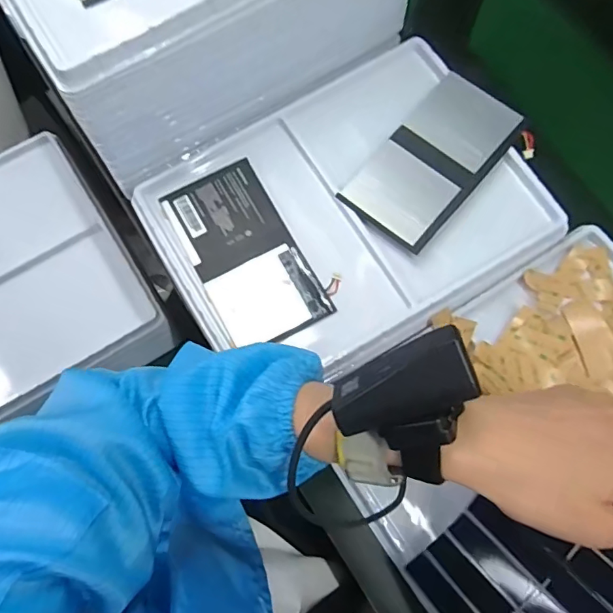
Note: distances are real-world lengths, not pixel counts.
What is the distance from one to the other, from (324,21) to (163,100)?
0.533ft

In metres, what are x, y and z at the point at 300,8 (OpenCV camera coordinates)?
(-0.006, -0.245, 0.457)

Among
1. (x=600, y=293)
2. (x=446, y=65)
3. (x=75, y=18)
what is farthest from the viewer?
(x=446, y=65)

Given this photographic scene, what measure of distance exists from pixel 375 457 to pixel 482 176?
317 mm

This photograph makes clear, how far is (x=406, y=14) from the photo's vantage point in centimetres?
55.1

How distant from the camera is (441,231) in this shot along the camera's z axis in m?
0.46

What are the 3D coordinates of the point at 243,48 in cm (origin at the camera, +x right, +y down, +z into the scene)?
(-5.5, -21.5, 45.7)

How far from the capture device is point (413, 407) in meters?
0.23

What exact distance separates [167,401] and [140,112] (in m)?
0.28

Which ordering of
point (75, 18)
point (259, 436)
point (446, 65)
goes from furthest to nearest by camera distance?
point (446, 65) > point (75, 18) > point (259, 436)

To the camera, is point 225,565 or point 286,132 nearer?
point 225,565

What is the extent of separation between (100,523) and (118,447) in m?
0.04

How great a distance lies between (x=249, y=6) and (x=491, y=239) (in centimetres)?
27.5

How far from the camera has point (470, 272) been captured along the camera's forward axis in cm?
44.4

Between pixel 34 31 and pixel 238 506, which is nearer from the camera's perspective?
pixel 34 31

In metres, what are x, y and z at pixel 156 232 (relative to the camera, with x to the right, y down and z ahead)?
(-0.138, -0.063, 0.465)

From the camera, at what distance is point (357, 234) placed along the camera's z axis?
0.47 metres

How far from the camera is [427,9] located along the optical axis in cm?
52.6

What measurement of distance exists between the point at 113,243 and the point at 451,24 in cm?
46.5

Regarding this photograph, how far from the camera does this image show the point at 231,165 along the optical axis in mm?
490

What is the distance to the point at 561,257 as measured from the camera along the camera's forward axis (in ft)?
1.58

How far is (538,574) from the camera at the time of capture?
0.32 m

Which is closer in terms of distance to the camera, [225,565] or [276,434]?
[276,434]
